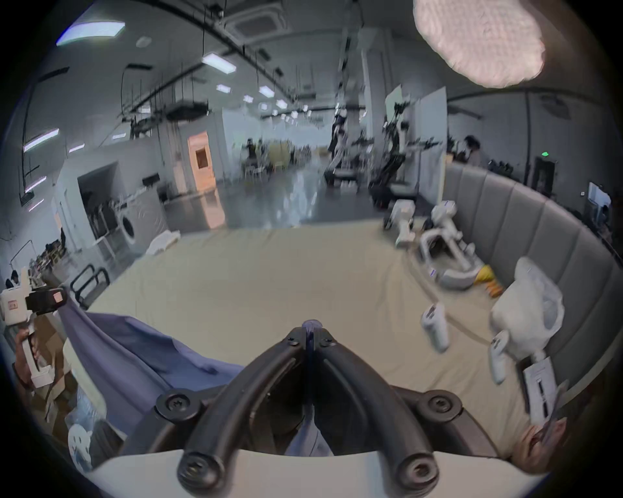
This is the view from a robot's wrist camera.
Question: Is point (334,167) more remote from the camera than point (252,346)?
A: Yes
B: No
Answer: A

Question: camera to point (409,353) distance pls
A: 35.4 centimetres
B: 53.1 centimetres
Answer: A

Question: Point (414,172): more than 660 centimetres from the lens or not?
A: Yes
B: No
Answer: B

Question: At what distance from the camera does point (391,188) appear?
A: 908.4 centimetres
B: 456.5 centimetres
C: 115.3 centimetres
D: 229.4 centimetres
Answer: D

Question: Next, the distance between point (409,353) and point (391,188).
A: 359.5 centimetres
B: 238.0 centimetres
C: 819.9 centimetres
D: 542.9 centimetres
Answer: B

